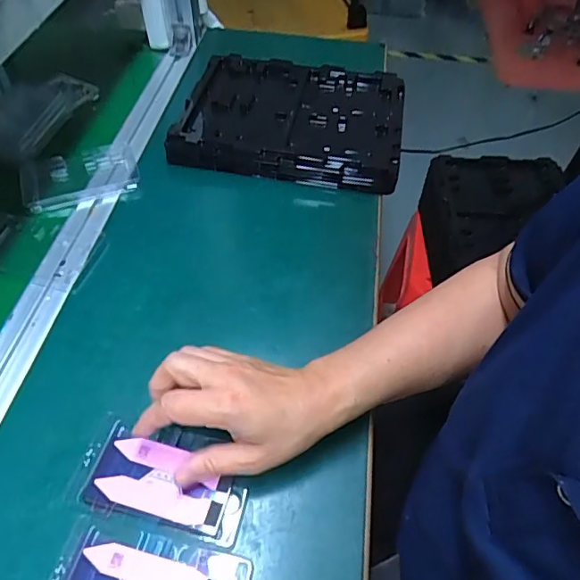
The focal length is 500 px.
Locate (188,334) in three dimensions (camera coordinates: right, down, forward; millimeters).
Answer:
(-94, 41, 464)

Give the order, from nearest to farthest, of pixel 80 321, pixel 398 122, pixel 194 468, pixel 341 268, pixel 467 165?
pixel 194 468, pixel 80 321, pixel 341 268, pixel 398 122, pixel 467 165

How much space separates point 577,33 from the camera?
2118 mm

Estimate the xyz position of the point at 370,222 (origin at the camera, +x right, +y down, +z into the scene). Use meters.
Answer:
(0.092, -0.076, 0.565)

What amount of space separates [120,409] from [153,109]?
0.502m

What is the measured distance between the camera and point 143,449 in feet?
1.251

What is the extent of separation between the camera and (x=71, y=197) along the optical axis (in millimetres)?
561

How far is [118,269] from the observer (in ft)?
1.640

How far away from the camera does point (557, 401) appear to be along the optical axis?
0.239 meters

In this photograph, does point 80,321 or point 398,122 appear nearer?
point 80,321

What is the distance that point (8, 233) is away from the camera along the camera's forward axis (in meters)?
0.528

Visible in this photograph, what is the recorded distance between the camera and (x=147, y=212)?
56.0cm

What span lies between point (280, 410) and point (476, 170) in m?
0.670

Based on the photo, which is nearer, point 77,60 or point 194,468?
point 194,468

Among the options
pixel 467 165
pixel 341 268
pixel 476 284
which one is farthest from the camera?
pixel 467 165

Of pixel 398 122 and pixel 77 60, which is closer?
pixel 398 122

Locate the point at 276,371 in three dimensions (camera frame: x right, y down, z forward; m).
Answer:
(-0.011, 0.062, 0.379)

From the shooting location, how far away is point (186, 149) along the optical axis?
58.3 centimetres

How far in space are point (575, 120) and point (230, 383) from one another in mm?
995

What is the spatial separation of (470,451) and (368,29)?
6.600 ft

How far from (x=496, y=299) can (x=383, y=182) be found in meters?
0.225

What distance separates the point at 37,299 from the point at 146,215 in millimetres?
147

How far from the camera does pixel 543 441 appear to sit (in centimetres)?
23.5
